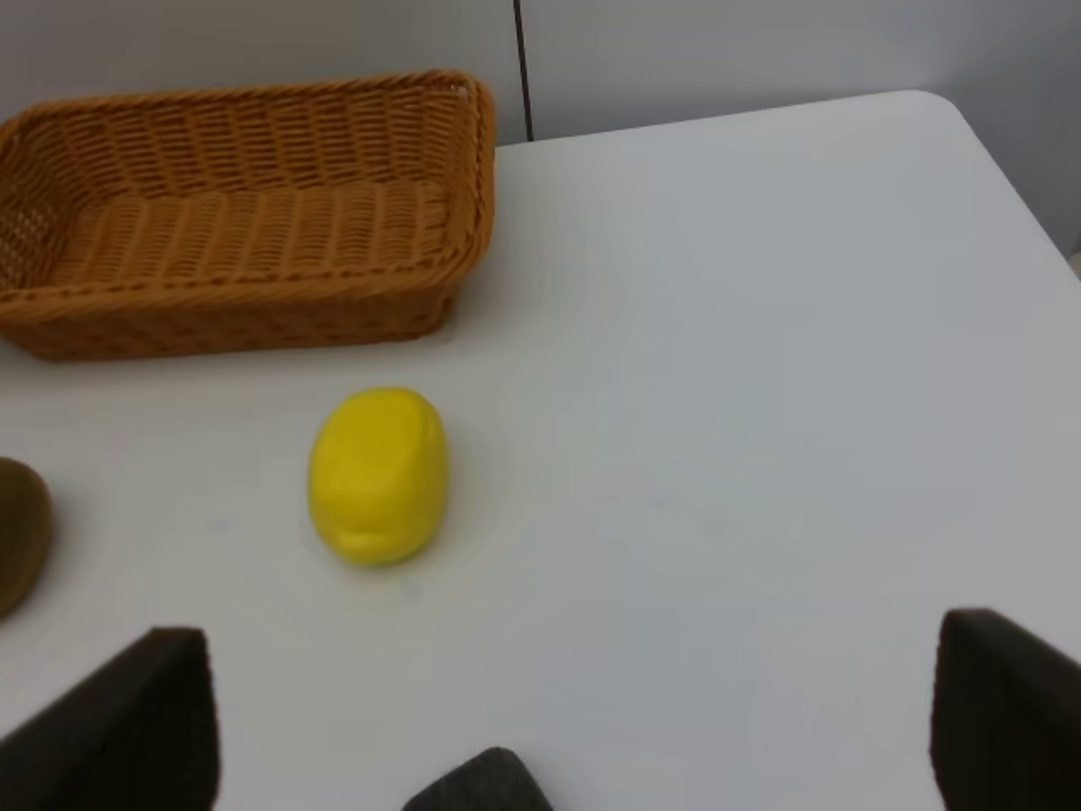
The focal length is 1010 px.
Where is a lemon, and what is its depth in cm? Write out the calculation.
Location: (380, 475)
Edges: (378, 387), (378, 565)
Size in the image = 565 − 387 = 178 px
True size ≈ 7.9 cm
Depth = focal length × true size / size in the image = 1010 × 7.9 / 178 = 44.8 cm
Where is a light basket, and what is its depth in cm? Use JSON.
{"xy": [255, 311], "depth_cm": 51.5}
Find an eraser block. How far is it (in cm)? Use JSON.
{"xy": [482, 783], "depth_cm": 36.9}
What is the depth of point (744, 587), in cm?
43.4
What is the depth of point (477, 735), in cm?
39.9
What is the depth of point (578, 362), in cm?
53.4
